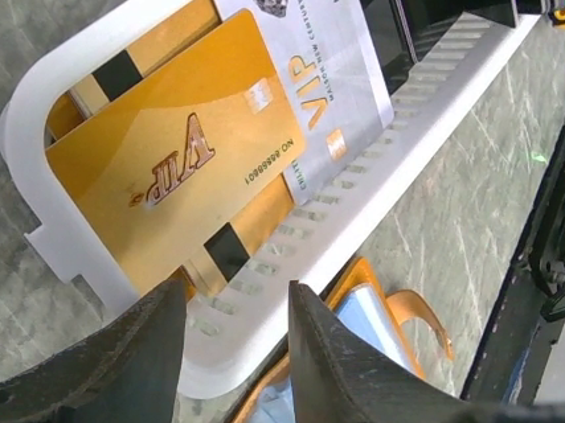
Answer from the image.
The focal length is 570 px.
farther from lens, the white basket near x=27, y=118 or the surface at x=330, y=160 - The surface at x=330, y=160.
the surface at x=294, y=116 distance to camera - 202 millimetres.
farther from camera (the surface at x=318, y=66 vs the surface at x=23, y=13) - The surface at x=318, y=66.
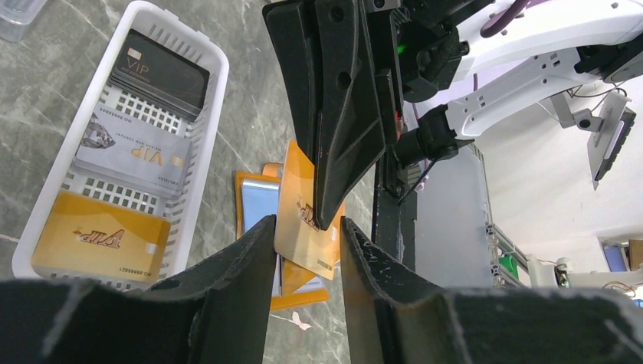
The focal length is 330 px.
farther from lens, the black card near x=159, y=71 or the orange-gold credit card near x=296, y=191 - The black card.
the white basket near x=205, y=159 distance to camera - 313 millimetres.
farther from camera (the surface at x=352, y=54 vs the pale blue card near x=136, y=152) - The pale blue card near x=136, y=152.
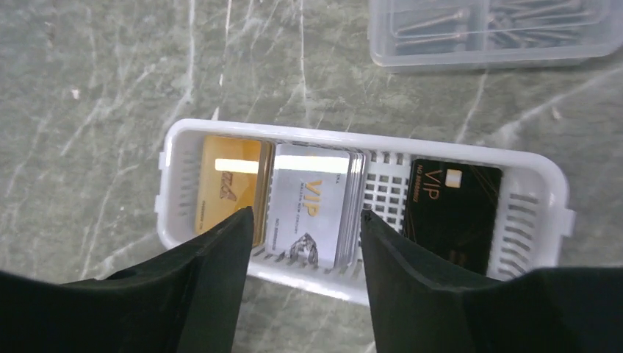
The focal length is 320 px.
farther from lens, the black card near x=452, y=206 or the white slotted basket near x=547, y=184 - The black card.
the surface at x=283, y=31 distance to camera - 264 millimetres.
farther from camera (the surface at x=224, y=207 vs the surface at x=469, y=261) - The surface at x=224, y=207.
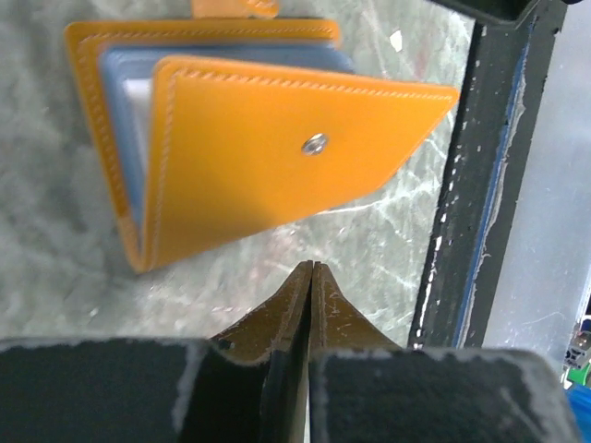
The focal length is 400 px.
farther from lens, the metal rail near x=548, y=185 or the surface at x=523, y=80 - The metal rail near x=548, y=185.
the surface at x=458, y=187 distance to camera - 276 millimetres.
farther from camera (the surface at x=413, y=309 vs the surface at x=323, y=175) - The surface at x=413, y=309.
